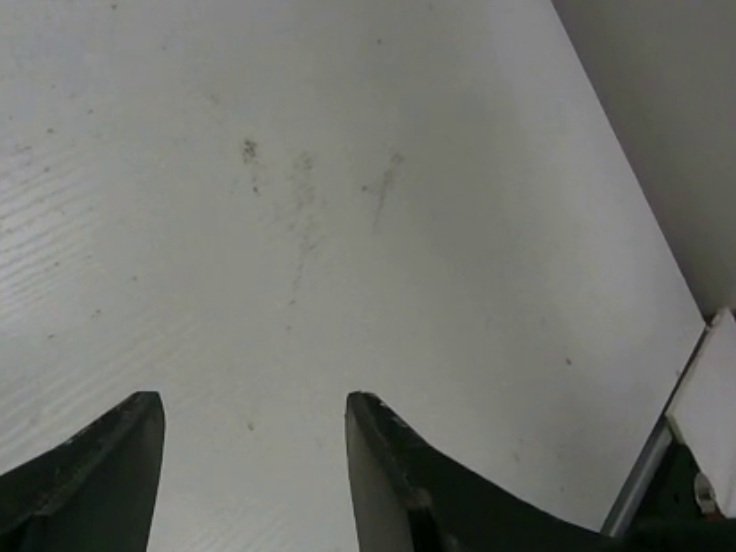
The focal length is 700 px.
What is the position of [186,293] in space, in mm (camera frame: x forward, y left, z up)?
(248, 66, -6)

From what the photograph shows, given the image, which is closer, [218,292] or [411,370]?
[218,292]

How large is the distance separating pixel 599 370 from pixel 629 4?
322mm

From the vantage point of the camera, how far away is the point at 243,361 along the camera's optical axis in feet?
0.847

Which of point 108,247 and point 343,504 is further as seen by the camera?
point 343,504

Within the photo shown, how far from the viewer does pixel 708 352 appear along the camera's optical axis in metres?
0.587

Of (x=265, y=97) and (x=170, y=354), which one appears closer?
(x=170, y=354)

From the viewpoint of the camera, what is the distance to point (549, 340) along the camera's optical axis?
1.396 feet

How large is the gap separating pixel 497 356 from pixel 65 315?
0.783 feet

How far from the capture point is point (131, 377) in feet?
0.729

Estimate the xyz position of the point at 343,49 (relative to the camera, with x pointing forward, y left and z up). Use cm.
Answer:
(36.4, 1.3, 11.4)

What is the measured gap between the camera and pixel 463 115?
1.411ft

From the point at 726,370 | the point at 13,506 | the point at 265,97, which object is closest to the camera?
the point at 13,506

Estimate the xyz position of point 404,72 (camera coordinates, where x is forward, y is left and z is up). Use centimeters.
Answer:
(39.8, -1.9, 11.1)

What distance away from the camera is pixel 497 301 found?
0.397 metres

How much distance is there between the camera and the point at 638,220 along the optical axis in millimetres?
577

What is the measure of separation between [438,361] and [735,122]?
398mm

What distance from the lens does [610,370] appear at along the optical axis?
47.0 cm

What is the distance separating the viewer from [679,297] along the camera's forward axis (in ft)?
1.950

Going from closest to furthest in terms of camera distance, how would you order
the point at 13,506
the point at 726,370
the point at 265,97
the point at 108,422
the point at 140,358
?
1. the point at 13,506
2. the point at 108,422
3. the point at 140,358
4. the point at 265,97
5. the point at 726,370

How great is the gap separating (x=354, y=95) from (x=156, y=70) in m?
0.116

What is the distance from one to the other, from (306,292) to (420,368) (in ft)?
0.244

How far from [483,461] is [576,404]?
0.105m
